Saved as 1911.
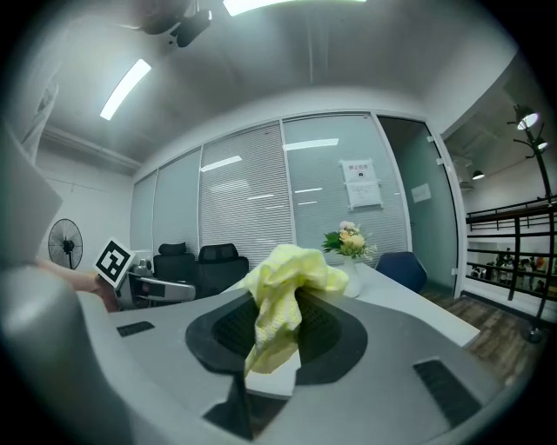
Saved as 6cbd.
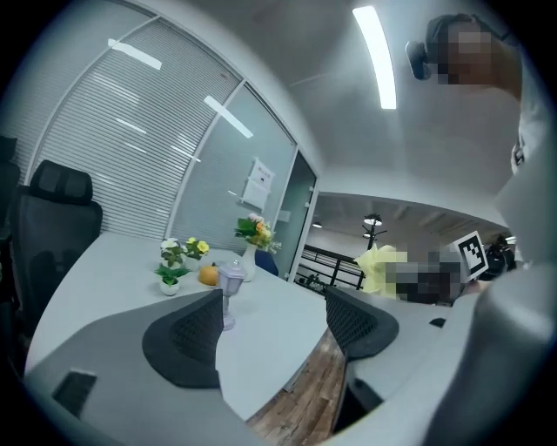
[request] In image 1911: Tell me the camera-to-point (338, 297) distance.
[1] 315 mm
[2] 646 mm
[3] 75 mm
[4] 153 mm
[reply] [3]
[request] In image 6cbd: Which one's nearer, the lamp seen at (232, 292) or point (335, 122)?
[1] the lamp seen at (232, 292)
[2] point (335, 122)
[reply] [1]
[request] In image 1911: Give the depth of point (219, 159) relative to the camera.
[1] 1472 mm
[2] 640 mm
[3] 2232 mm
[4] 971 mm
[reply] [1]
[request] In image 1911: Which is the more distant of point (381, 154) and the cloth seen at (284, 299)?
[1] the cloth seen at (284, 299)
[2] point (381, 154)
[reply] [2]
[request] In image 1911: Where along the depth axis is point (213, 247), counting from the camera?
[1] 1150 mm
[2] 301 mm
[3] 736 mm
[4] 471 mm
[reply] [1]
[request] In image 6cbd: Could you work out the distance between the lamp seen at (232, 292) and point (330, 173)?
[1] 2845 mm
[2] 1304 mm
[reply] [1]
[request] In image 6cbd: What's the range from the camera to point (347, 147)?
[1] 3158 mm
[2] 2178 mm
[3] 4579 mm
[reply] [2]
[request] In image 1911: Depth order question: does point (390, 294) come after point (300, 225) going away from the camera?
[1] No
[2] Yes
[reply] [1]
